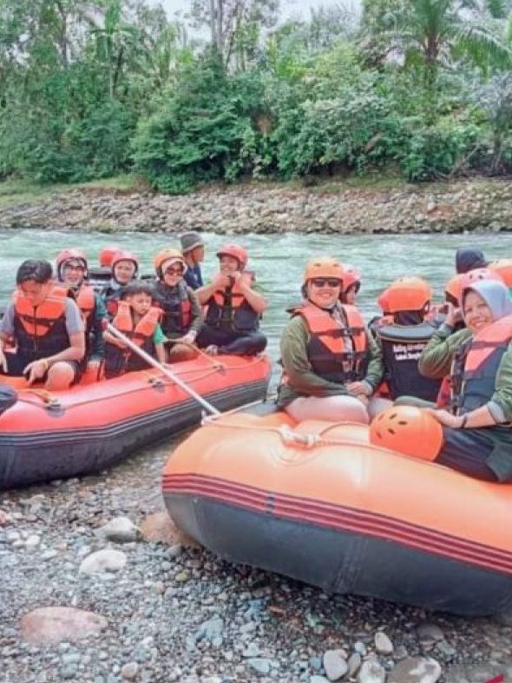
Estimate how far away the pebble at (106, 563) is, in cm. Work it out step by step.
Edges: (79, 564), (127, 558)
Physical size ≈ 20.6 cm
Apparent size = sqrt((127 - 79)^2 + (564 - 558)^2) = 48 px
Focal length ≈ 790 px
Distance from the camera = focal length * physical size / apparent size = 790 * 20.6 / 48 = 339.0 cm
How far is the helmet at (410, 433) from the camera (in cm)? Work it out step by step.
Edges: (369, 433), (443, 433)
Physical size ≈ 28.1 cm
Apparent size = 443 - 369 = 74 px
Distance from the camera = focal length * physical size / apparent size = 790 * 28.1 / 74 = 300.0 cm
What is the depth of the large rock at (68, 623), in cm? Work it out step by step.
Edges: (20, 631), (106, 620)
Physical size ≈ 31.5 cm
Apparent size = sqrt((106 - 20)^2 + (631 - 620)^2) = 87 px
Distance from the camera = focal length * physical size / apparent size = 790 * 31.5 / 87 = 286.0 cm
